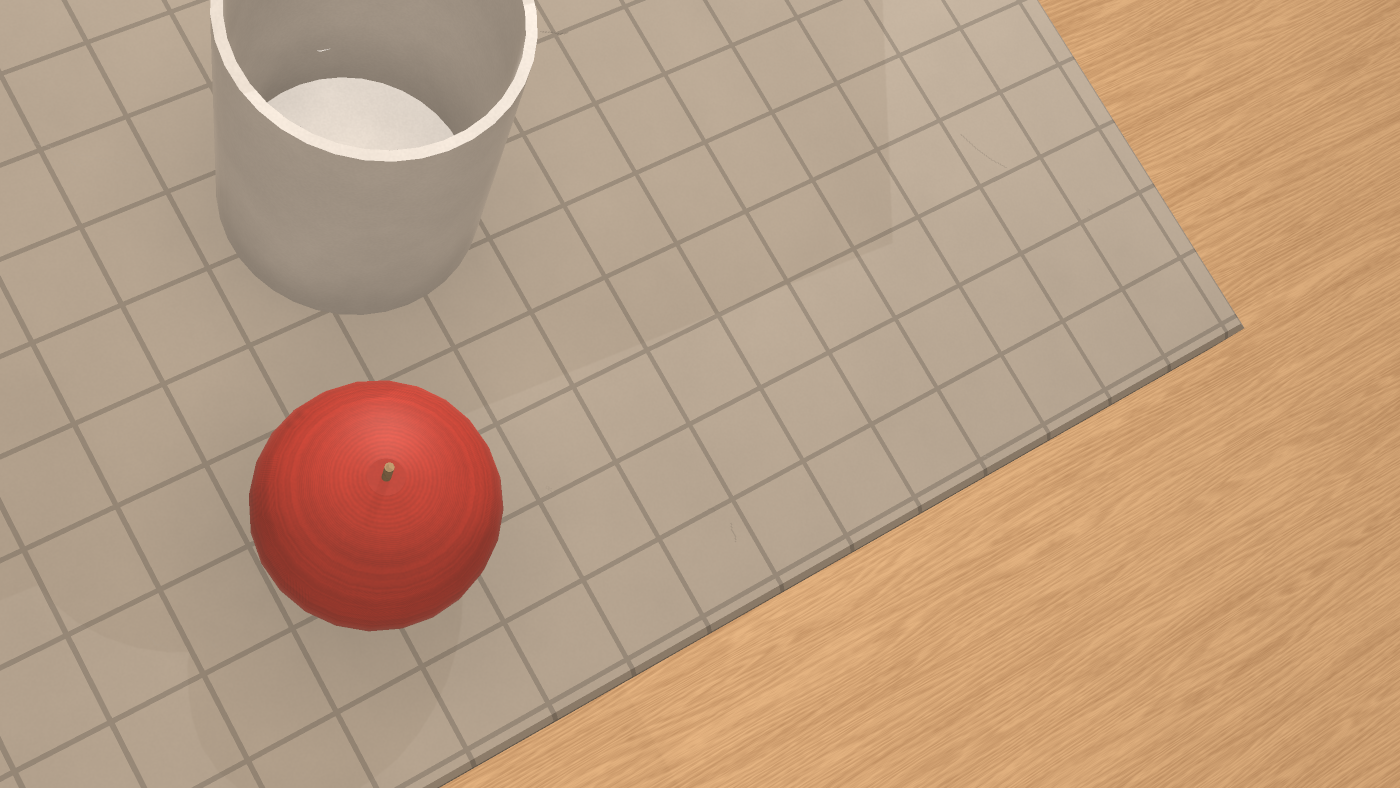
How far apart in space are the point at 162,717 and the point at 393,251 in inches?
5.66

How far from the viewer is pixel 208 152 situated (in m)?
0.526

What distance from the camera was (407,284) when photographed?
1.668 ft

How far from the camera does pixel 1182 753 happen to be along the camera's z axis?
1.239 meters

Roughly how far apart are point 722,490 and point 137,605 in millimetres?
176

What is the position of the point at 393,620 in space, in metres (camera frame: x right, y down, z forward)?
(-0.082, 0.061, 0.460)

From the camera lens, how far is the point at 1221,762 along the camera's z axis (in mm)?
1245

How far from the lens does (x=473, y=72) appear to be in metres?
0.501

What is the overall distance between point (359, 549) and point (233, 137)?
0.112 meters

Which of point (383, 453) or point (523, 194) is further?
point (523, 194)

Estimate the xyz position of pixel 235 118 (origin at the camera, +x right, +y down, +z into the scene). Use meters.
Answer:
(-0.117, -0.069, 0.432)

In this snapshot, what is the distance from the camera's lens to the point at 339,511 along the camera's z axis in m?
0.442

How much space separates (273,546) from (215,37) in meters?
0.131

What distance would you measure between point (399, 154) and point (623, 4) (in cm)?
18.0

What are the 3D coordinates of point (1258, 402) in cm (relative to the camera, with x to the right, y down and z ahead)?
(43.6, 0.7, 134.2)

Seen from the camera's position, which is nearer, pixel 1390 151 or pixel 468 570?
pixel 468 570

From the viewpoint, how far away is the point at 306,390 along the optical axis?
512 mm

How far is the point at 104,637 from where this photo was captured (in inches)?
18.79

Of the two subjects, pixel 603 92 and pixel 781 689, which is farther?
pixel 781 689

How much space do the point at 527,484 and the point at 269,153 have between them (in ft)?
0.449

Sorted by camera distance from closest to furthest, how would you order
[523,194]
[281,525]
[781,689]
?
[281,525] < [523,194] < [781,689]

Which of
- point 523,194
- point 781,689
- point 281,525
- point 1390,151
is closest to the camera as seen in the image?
point 281,525

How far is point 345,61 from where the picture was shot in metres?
0.529
